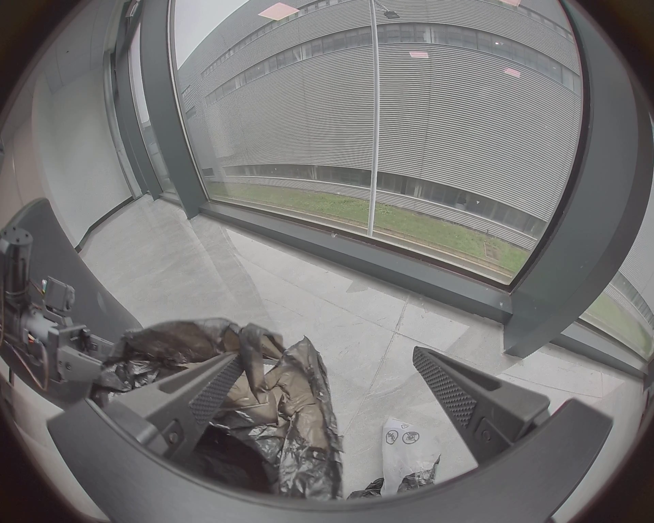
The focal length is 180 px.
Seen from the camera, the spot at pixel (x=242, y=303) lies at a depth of 0.425 m.
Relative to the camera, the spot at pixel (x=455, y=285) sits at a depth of 0.348 m.
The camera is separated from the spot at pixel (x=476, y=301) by 0.310 m.
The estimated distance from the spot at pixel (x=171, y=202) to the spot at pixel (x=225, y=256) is 1.204 m.
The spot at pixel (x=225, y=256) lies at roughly 0.561 m from the camera.
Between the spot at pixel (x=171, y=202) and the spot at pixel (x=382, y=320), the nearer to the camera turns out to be the spot at pixel (x=382, y=320).
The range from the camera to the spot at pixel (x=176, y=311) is 0.404 m.
